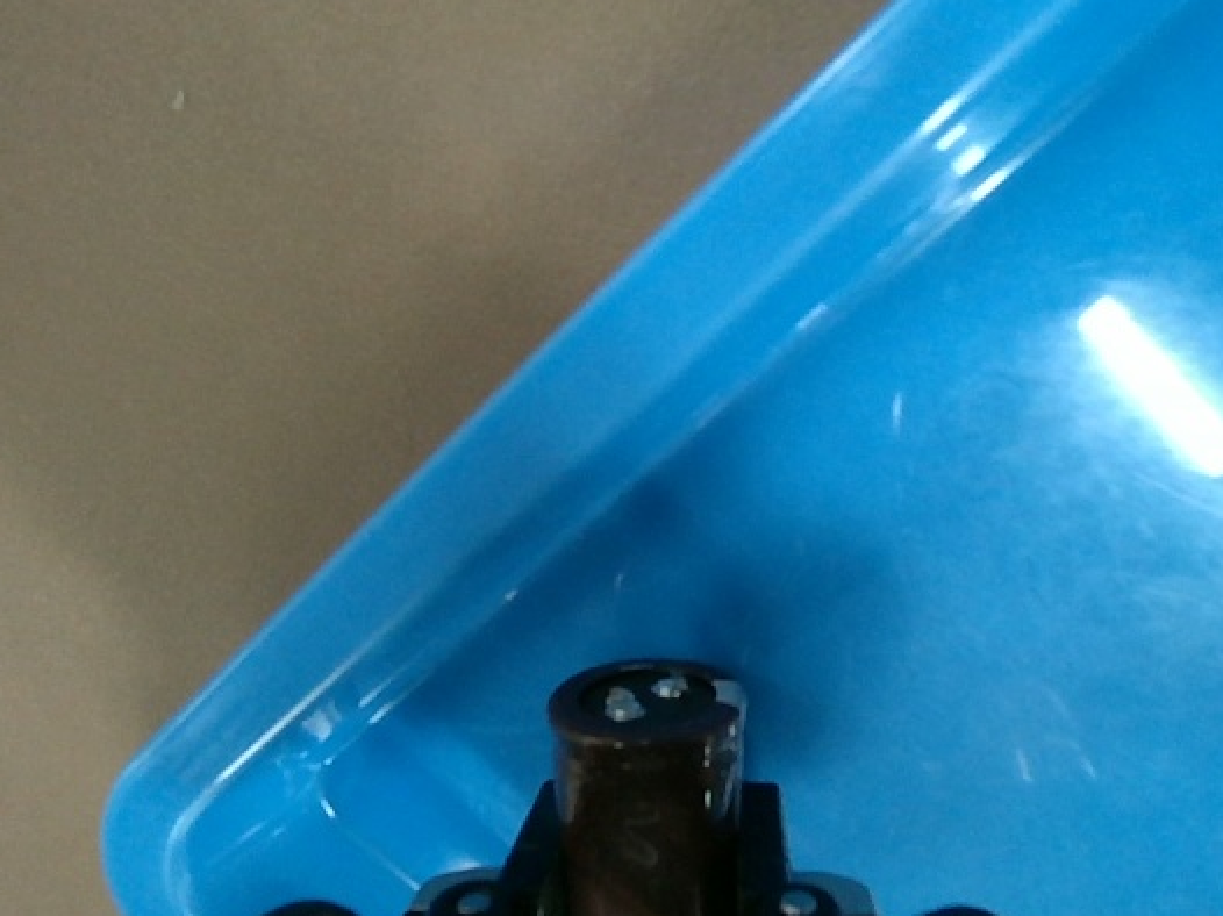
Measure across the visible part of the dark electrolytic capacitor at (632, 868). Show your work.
True size ≈ 2.5 cm
Opposite edges: (566, 868), (735, 868)
Size in pixels = 735 - 566 = 169 px
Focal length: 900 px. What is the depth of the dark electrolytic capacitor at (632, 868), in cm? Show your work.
Depth = focal length * true size / size in pixels = 900 * 2.5 / 169 = 13.3 cm
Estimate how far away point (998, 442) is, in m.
0.136
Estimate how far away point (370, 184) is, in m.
0.135
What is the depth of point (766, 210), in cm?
9.9
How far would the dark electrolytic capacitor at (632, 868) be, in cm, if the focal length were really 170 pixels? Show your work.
Depth = focal length * true size / size in pixels = 170 * 2.5 / 169 = 2.5 cm
